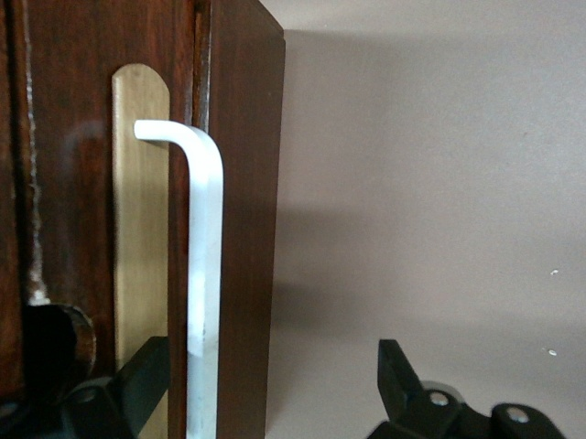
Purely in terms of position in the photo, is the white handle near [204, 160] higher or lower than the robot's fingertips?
higher

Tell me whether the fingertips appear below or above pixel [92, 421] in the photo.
above

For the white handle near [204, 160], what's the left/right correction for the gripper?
left 23 millimetres

